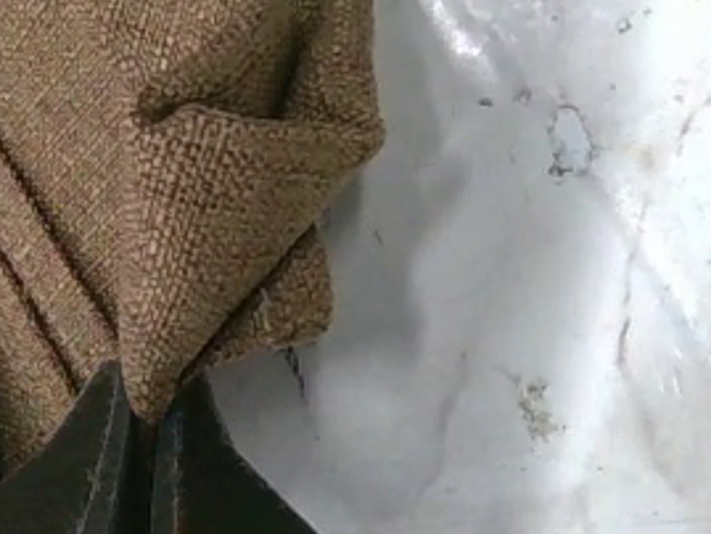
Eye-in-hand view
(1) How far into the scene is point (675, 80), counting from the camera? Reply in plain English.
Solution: The depth is 5.1 inches.
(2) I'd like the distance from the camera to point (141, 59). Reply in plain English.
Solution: Close to 4.4 inches.
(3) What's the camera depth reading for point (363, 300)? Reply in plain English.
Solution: 5.8 inches or so.
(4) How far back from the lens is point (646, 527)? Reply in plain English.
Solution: Approximately 5.7 inches.
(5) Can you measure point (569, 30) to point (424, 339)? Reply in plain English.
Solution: About 1.8 inches, straight-line.
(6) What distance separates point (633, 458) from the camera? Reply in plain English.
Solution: 5.6 inches, roughly.
